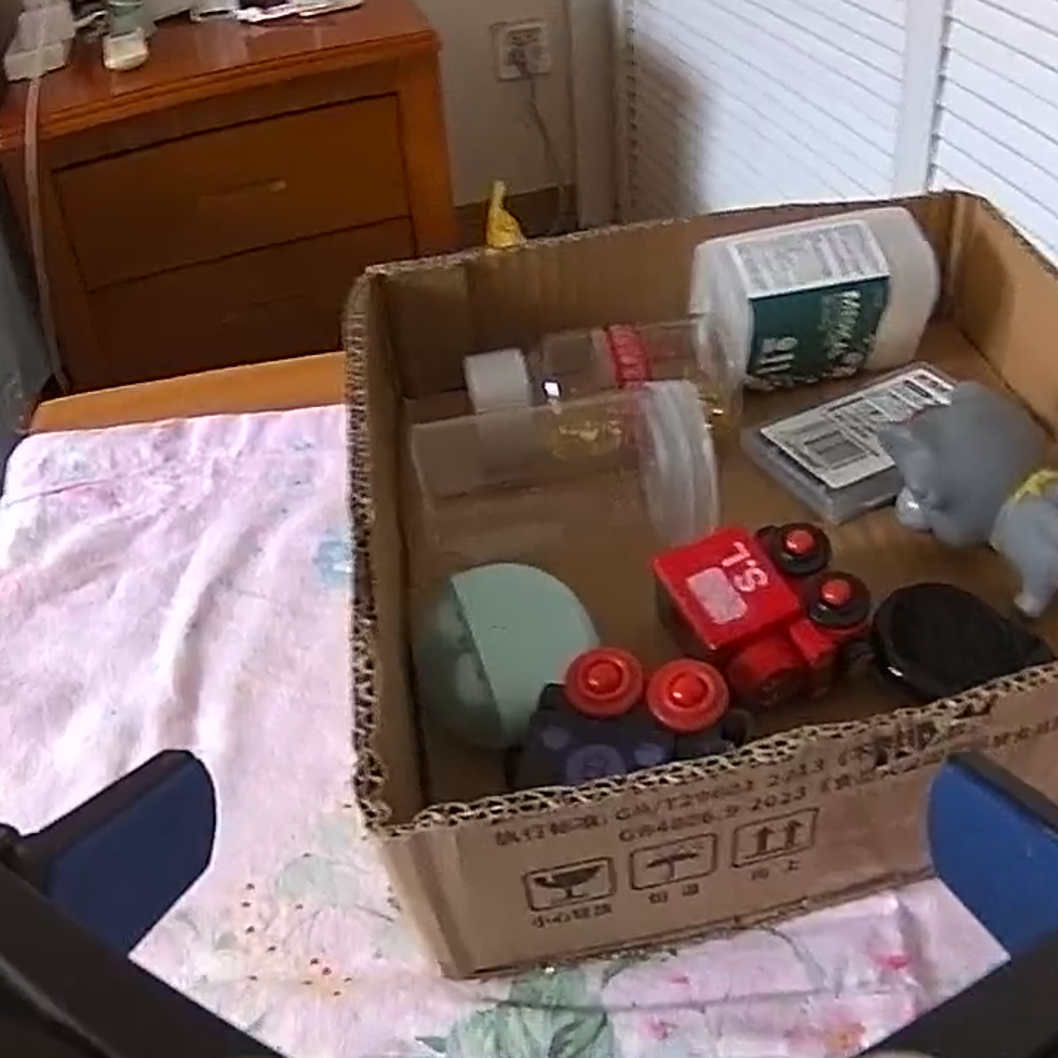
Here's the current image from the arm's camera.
With the camera unmoved, the horizontal direction the red toy engine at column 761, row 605 must move in to be centred is left.
In the camera's frame, moving the red toy engine at column 761, row 605 to where the cardboard box at column 703, row 847 is takes 2cm to the left, 5cm down and 6cm back.
